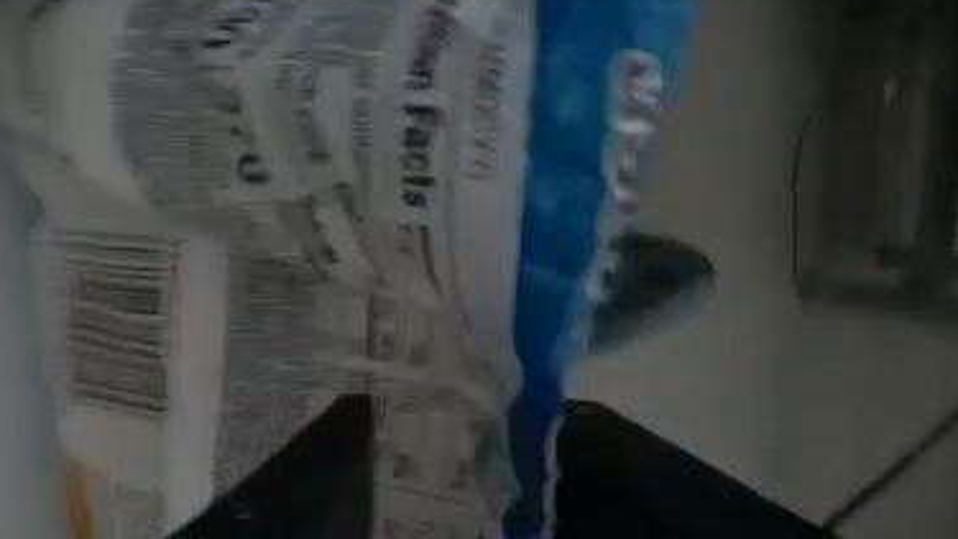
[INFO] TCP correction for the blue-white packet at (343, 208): Left: 1 inch, up: 1 inch.
